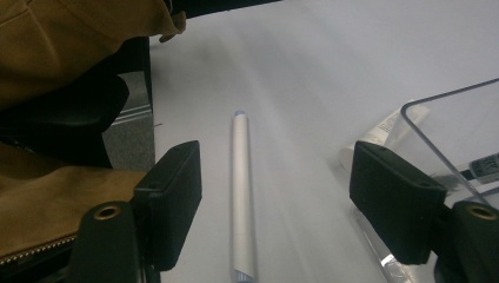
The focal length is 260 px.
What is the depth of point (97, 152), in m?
0.338
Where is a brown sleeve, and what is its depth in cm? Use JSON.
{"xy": [64, 48], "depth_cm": 23.1}
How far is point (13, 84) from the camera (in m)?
0.240
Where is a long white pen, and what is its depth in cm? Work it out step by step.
Position in the image: (244, 195)
Edge pixels: (231, 197), (252, 196)
Size in the image = √((252 - 231)² + (197 - 196)²) = 21 px
Physical size ≈ 1.6 cm
Distance from the camera = focal length · physical size / size in the image = 260 · 1.6 / 21 = 19.8 cm
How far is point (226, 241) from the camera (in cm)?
18.1
